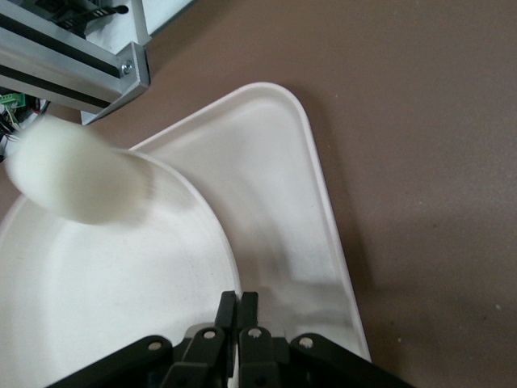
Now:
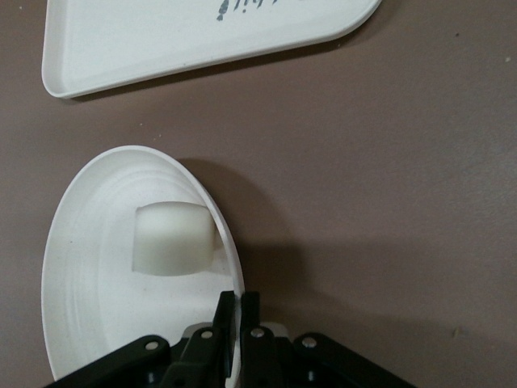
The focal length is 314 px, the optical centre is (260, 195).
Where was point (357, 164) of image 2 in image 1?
out of view
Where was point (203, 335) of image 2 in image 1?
on the gripper
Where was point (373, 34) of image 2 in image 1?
out of view
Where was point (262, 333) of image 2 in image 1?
on the gripper
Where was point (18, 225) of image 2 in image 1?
out of view
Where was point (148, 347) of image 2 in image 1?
on the gripper
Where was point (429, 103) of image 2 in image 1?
out of view
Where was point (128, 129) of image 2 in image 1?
out of view
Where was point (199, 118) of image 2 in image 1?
out of view
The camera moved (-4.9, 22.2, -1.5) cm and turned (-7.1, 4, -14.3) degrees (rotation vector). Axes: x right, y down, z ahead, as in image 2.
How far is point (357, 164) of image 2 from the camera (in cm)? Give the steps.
Match in image 1: out of view, so can't triangulate
Depth ≈ 17.3 cm
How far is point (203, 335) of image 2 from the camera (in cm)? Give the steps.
Match in image 1: it moves with the camera, so can't triangulate
Depth ≈ 11.6 cm
